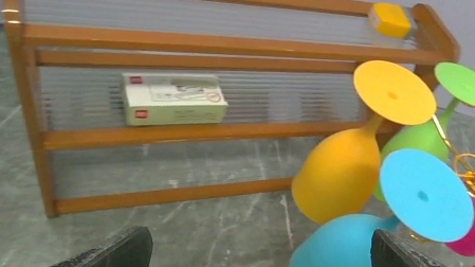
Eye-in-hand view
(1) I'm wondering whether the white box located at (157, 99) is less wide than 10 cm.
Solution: yes
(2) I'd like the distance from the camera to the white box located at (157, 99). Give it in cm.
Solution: 46 cm from the camera.
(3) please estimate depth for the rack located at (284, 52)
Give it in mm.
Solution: I'd say 416 mm.
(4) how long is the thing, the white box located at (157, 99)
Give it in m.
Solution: That's around 0.11 m.
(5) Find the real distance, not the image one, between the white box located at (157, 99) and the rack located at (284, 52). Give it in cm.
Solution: Somewhere around 15 cm.
